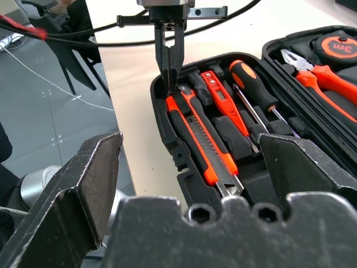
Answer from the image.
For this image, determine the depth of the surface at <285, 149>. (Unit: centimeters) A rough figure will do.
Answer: 8 cm.
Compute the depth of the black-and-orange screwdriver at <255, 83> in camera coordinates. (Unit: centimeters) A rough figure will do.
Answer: 25 cm.
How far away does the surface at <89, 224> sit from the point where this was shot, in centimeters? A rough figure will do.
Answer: 6 cm.
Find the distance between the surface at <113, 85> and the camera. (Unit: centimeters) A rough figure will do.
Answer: 32 cm.
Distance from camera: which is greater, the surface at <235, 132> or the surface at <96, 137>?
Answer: The surface at <235, 132>.
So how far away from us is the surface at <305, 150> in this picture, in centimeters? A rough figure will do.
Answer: 7 cm.
